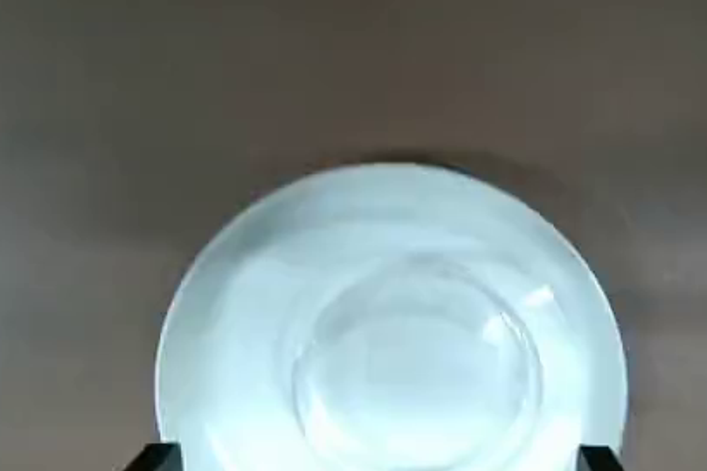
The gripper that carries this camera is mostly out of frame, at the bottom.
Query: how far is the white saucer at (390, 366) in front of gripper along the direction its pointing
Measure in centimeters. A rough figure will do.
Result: 12 cm more.
